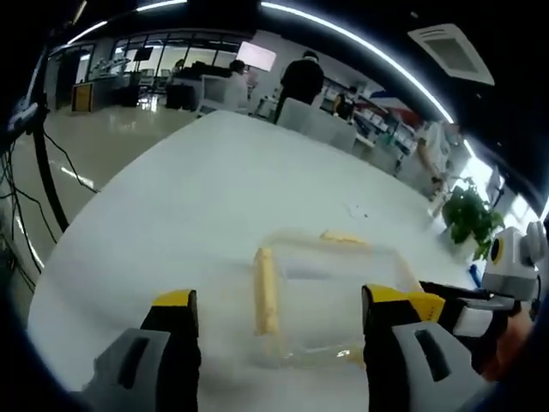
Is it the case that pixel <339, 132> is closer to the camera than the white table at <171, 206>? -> no
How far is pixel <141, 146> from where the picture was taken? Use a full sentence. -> Pixel <141, 146> has a depth from the camera of 1.699 m.
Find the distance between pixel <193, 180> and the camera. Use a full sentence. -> The distance from the camera to pixel <193, 180> is 0.271 m.
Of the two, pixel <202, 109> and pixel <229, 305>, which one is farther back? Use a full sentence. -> Comparing pixel <202, 109> with pixel <229, 305>, the object at greater depth is pixel <202, 109>.
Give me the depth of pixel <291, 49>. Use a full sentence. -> Seen from the camera, pixel <291, 49> lies at a depth of 3.327 m.
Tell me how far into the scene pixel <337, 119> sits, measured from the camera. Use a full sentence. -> The range from the camera to pixel <337, 119> is 0.864 m.
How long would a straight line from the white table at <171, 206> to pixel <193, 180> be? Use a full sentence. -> Taking depth into account, the white table at <171, 206> and pixel <193, 180> are 0.072 m apart.
